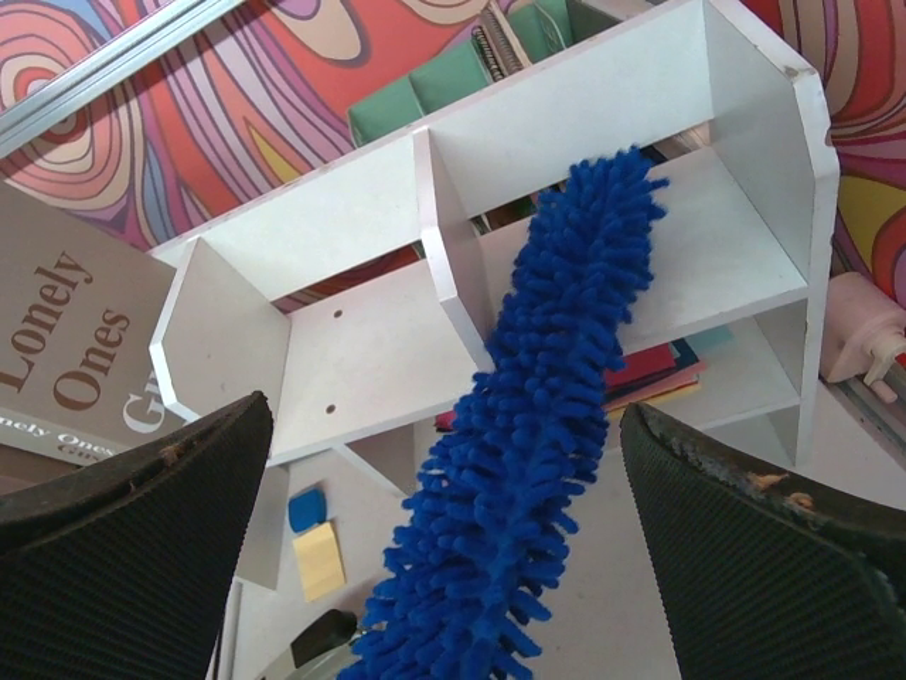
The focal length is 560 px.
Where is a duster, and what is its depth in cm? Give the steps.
Pixel: (552, 425)
Opposite edges: (458, 402), (600, 457)
Apparent size = sqrt((600 - 458)^2 + (457 - 402)^2) = 152 px
Real size ≈ 8.0 cm
Depth = focal length * real size / apparent size = 560 * 8.0 / 152 = 29.5 cm
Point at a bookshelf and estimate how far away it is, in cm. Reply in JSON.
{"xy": [354, 214], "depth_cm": 41.3}
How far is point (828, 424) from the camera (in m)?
0.501
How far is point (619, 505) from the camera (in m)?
0.538
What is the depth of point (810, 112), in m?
0.252
